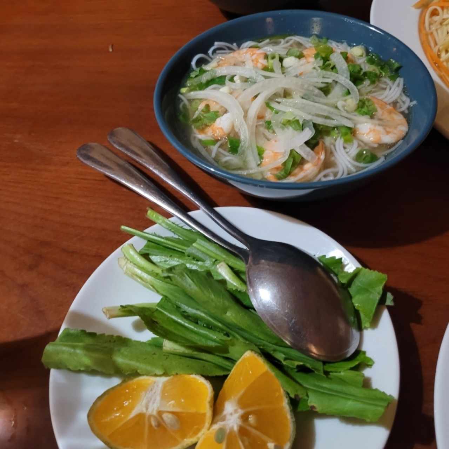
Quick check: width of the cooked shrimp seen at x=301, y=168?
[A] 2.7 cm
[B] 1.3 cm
[A] 2.7 cm
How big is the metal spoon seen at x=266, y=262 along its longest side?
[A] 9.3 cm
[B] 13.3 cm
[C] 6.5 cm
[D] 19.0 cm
[D] 19.0 cm
